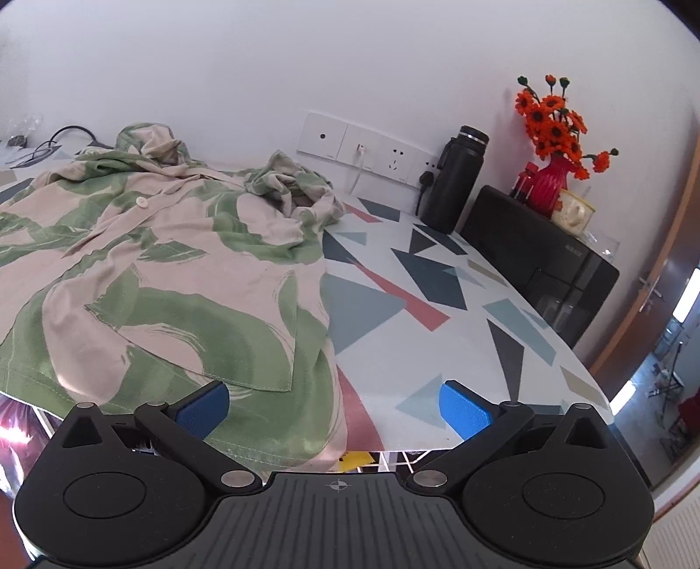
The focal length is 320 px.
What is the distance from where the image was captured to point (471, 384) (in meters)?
0.257

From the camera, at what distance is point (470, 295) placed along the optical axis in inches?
16.97

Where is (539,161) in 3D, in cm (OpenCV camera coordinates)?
(56.6, -39.6, 70.6)

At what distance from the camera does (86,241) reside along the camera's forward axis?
8.85 inches

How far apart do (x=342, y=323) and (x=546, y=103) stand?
685mm

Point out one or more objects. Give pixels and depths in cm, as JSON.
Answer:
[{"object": "wall", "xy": [306, 57], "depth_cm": 53.2}, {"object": "table", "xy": [437, 315], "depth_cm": 34.5}, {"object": "shirt", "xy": [174, 272], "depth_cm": 24.1}]

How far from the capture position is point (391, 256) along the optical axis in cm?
45.2

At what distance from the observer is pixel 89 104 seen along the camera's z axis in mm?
479

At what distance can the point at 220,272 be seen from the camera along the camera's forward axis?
10.54 inches

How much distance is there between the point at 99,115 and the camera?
1.645 ft

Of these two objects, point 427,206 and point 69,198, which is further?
point 427,206

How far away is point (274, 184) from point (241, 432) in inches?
12.97

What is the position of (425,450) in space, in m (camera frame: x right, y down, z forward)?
(0.061, 0.096, 0.198)

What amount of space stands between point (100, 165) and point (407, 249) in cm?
46.8

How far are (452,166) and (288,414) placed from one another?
63.8cm

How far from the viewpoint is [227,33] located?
47.2cm

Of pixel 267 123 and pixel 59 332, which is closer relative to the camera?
pixel 59 332

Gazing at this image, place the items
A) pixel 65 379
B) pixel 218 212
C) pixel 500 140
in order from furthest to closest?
1. pixel 500 140
2. pixel 218 212
3. pixel 65 379
